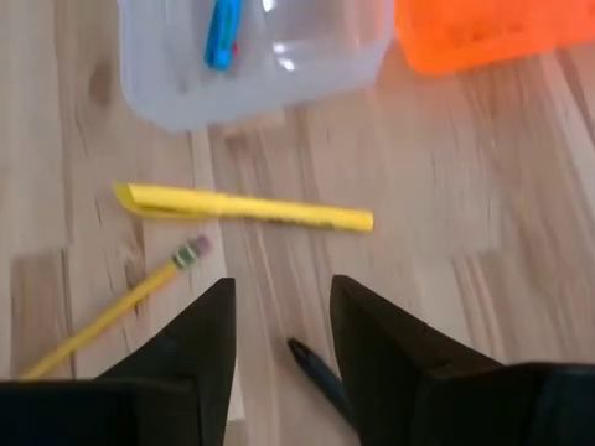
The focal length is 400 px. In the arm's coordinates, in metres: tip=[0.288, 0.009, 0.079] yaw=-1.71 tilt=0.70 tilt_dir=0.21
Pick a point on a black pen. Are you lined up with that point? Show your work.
Black pen: pixel (316, 371)
Spot straight below the gripper: (316, 312)
Offset right in the picture ≈ 0.000 m
Offset up in the picture ≈ -0.026 m
Picture right, in the arm's axes = (cos(yaw), sin(yaw)) = (cos(-1.71), sin(-1.71)) = (-0.139, -0.990)
Picture up, in the arm's axes = (-sin(yaw), cos(yaw)) = (0.990, -0.139)
Move = offset right * picture right + offset up * picture up = 0.000 * (-0.139, -0.990) + (-0.026) * (0.990, -0.139) = (-0.026, 0.004) m
New position = tip + move = (0.288, 0.009) + (-0.026, 0.004) = (0.262, 0.013) m
Distance to move = sqrt((-0.026)^2 + 0.004^2) = 0.026 m
Lined up (within 0.02 m)? 0.026 >= 0.02, so no
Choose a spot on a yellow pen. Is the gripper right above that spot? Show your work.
Yellow pen: pixel (159, 202)
Spot straight below the gripper: (316, 312)
Offset right in the picture ≈ -0.078 m
Offset up in the picture ≈ 0.058 m
Picture right, in the arm's axes = (cos(yaw), sin(yaw)) = (cos(-1.71), sin(-1.71)) = (-0.139, -0.990)
Picture up, in the arm's axes = (-sin(yaw), cos(yaw)) = (0.990, -0.139)
Move = offset right * picture right + offset up * picture up = -0.078 * (-0.139, -0.990) + 0.058 * (0.990, -0.139) = (0.068, 0.069) m
New position = tip + move = (0.288, 0.009) + (0.068, 0.069) = (0.356, 0.078) m
Distance to move = sqrt(0.068^2 + 0.069^2) = 0.097 m
Lined up (within 0.02 m)? 0.097 >= 0.02, so no
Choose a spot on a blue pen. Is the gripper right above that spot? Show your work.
Blue pen: pixel (220, 45)
Spot straight below the gripper: (316, 312)
Offset right in the picture ≈ -0.042 m
Offset up in the picture ≈ 0.143 m
Picture right, in the arm's axes = (cos(yaw), sin(yaw)) = (cos(-1.71), sin(-1.71)) = (-0.139, -0.990)
Picture up, in the arm's axes = (-sin(yaw), cos(yaw)) = (0.990, -0.139)
Move = offset right * picture right + offset up * picture up = -0.042 * (-0.139, -0.990) + 0.143 * (0.990, -0.139) = (0.147, 0.022) m
New position = tip + move = (0.288, 0.009) + (0.147, 0.022) = (0.435, 0.031) m
Distance to move = sqrt(0.147^2 + 0.022^2) = 0.149 m
Lined up (within 0.02 m)? 0.149 >= 0.02, so no
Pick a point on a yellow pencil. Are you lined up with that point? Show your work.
Yellow pencil: pixel (195, 248)
Spot straight below the gripper: (316, 312)
Offset right in the picture ≈ -0.059 m
Offset up in the picture ≈ 0.033 m
Picture right, in the arm's axes = (cos(yaw), sin(yaw)) = (cos(-1.71), sin(-1.71)) = (-0.139, -0.990)
Picture up, in the arm's axes = (-sin(yaw), cos(yaw)) = (0.990, -0.139)
Move = offset right * picture right + offset up * picture up = -0.059 * (-0.139, -0.990) + 0.033 * (0.990, -0.139) = (0.041, 0.054) m
New position = tip + move = (0.288, 0.009) + (0.041, 0.054) = (0.329, 0.063) m
Distance to move = sqrt(0.041^2 + 0.054^2) = 0.068 m
Lined up (within 0.02 m)? 0.068 >= 0.02, so no
